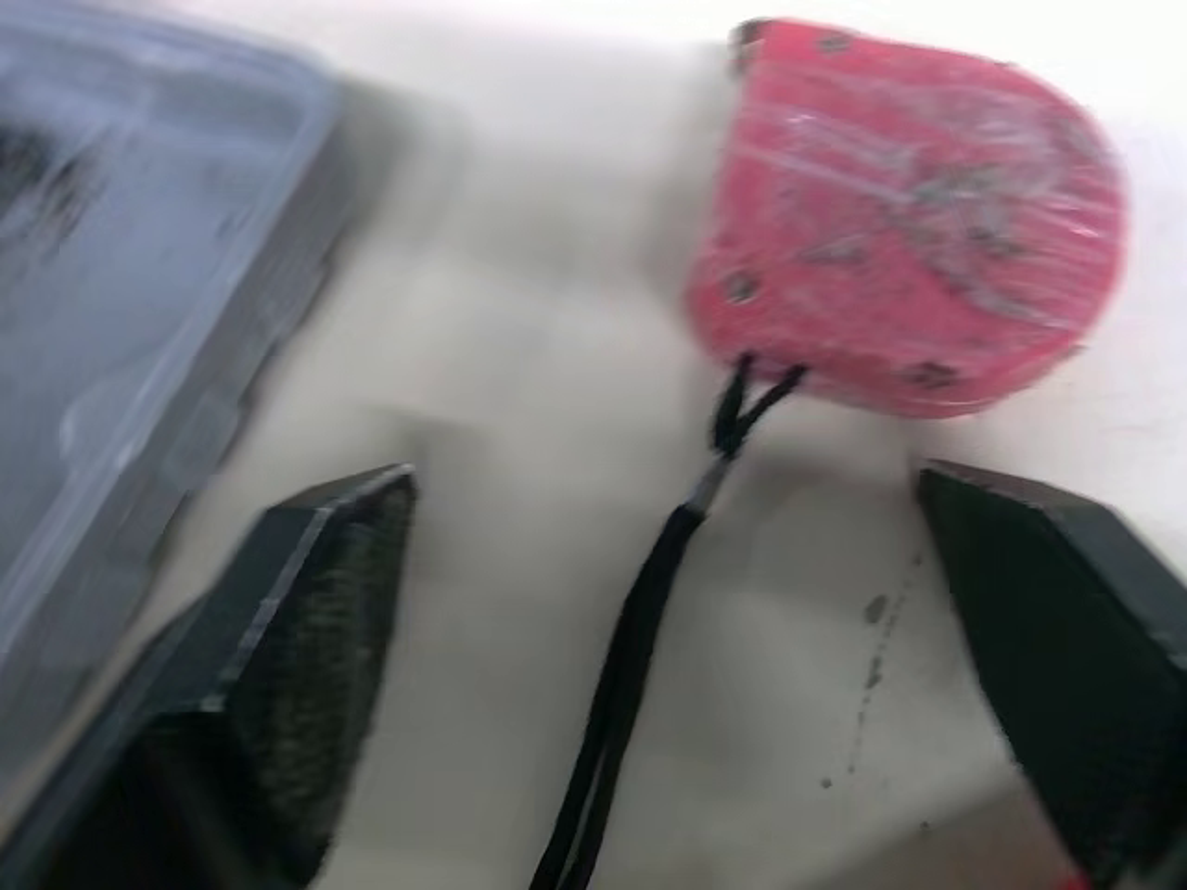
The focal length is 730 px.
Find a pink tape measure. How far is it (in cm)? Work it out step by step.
Location: (913, 241)
Opposite edges: (719, 185), (1115, 277)
Apparent span = √((1115 − 719)² + (277 − 185)²) = 407 px
Real span ≈ 5.4 cm
Distance = focal length × real span ÷ apparent span = 730 × 5.4 ÷ 407 = 9.7 cm
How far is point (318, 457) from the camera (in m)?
0.106
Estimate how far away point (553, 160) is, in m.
0.124
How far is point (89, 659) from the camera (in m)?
0.092
